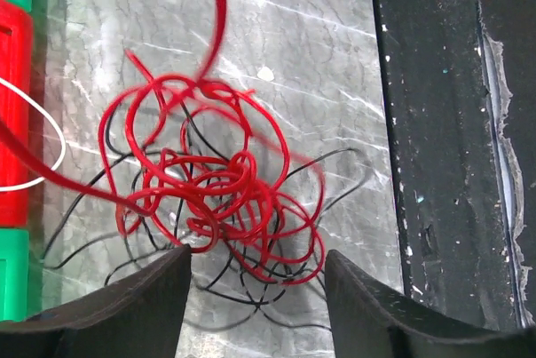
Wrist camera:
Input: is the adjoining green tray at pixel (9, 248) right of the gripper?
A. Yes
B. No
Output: B
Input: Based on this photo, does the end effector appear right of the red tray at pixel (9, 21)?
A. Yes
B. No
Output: A
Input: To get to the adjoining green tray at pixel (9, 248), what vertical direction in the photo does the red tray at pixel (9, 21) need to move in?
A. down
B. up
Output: A
